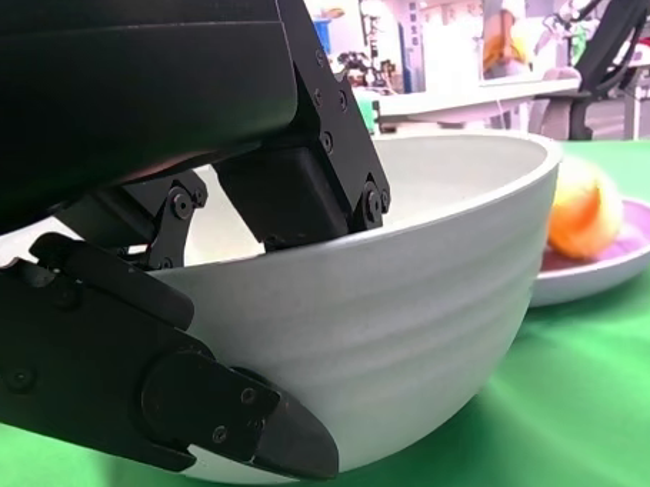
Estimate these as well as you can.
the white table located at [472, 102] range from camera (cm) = 132.5
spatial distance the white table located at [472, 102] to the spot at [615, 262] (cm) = 111.1
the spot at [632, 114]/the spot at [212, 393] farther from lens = spot at [632, 114]
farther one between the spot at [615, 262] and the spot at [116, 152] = spot at [615, 262]
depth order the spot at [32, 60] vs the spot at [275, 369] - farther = spot at [275, 369]
